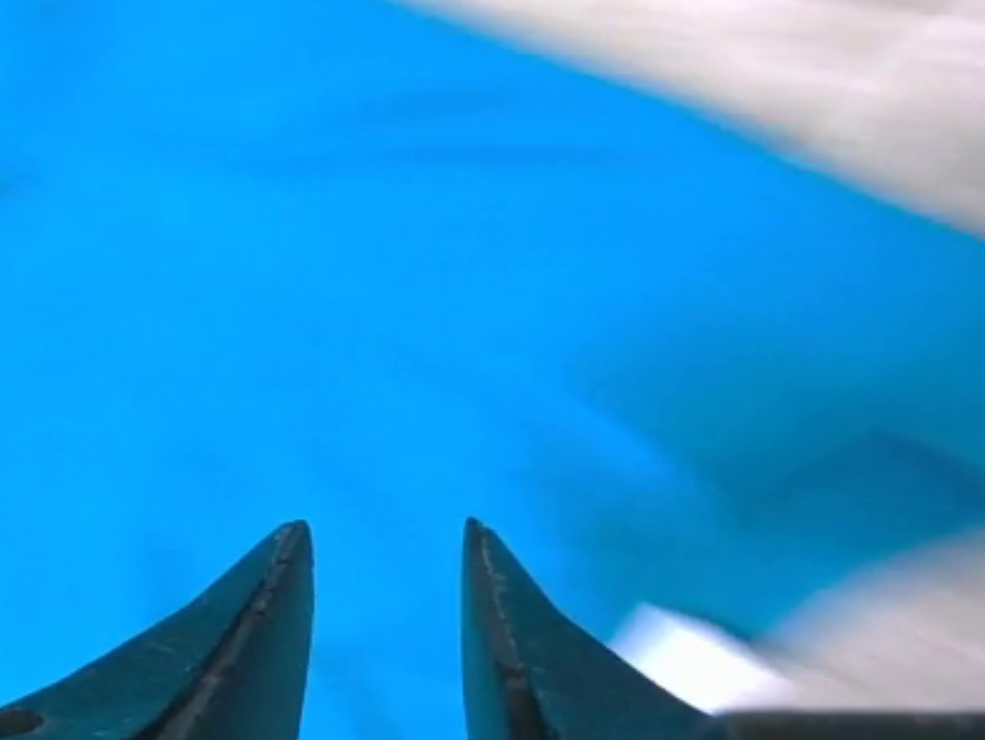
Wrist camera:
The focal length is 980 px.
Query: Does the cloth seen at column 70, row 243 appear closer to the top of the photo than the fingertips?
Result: Yes.
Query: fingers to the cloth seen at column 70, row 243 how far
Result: Close to 0.123 meters.
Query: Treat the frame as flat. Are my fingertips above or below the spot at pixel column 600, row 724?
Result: In the frame, the fingertips are above the spot at pixel column 600, row 724.
